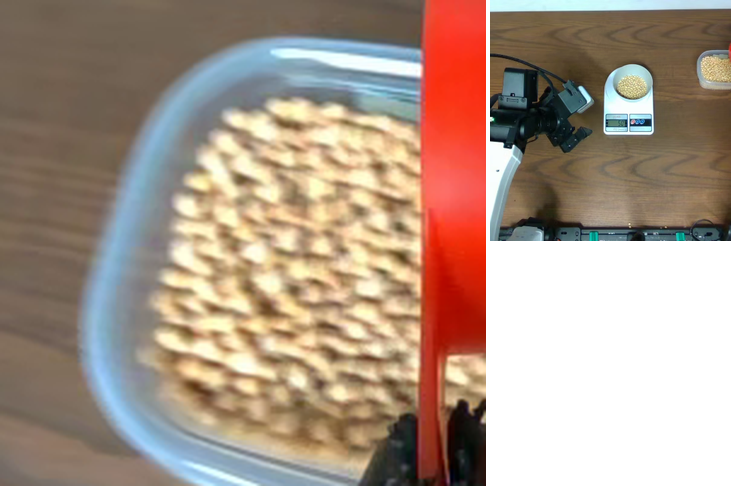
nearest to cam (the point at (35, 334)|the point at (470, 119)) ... The point at (470, 119).
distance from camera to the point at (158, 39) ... 31 cm.
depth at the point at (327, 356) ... 21 cm.
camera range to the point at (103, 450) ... 27 cm.
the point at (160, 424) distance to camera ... 19 cm.
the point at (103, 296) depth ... 20 cm.
